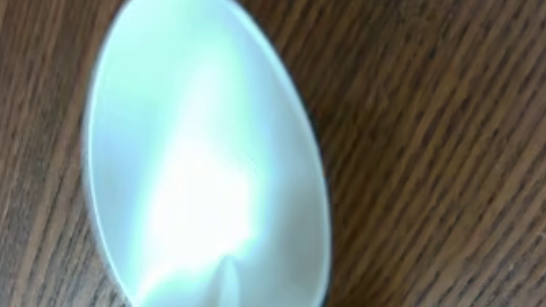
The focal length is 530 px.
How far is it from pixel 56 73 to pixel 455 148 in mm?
67

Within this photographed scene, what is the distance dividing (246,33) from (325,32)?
0.46 inches

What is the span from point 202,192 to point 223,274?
0.015 metres

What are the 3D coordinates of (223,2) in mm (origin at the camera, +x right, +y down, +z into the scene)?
(-7, -22, 81)

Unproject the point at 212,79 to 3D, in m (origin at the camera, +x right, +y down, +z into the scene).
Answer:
(-0.009, -0.011, 0.084)

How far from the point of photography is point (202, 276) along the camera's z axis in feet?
0.303

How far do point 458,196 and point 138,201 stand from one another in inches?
2.08

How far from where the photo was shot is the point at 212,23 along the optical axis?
0.082 m

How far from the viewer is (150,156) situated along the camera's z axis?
89 millimetres

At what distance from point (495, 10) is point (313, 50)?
0.026 m

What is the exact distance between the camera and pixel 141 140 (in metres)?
0.089

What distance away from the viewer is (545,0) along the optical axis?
0.245 feet

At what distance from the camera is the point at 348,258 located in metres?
0.089

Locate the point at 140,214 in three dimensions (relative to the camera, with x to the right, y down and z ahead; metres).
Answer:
(-0.023, 0.011, 0.092)

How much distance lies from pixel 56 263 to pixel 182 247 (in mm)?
30

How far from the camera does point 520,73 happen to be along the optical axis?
0.077 meters

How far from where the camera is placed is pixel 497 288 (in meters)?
0.085

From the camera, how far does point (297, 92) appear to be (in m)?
0.083
